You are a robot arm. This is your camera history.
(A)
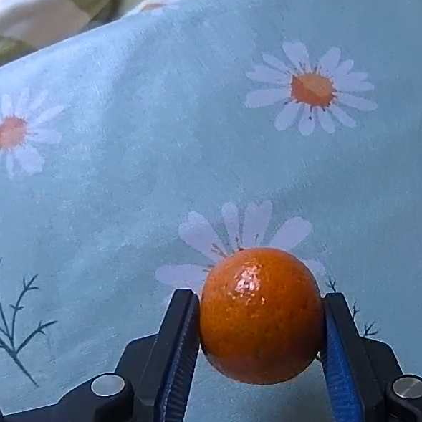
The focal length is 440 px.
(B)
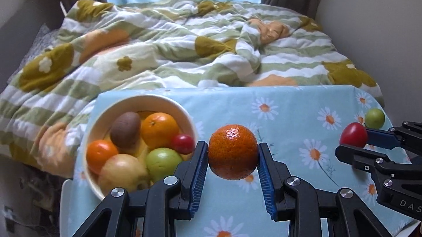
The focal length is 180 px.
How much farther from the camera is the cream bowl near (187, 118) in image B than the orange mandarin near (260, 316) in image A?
17.1 centimetres

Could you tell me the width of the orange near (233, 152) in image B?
Approximately 3.1 centimetres

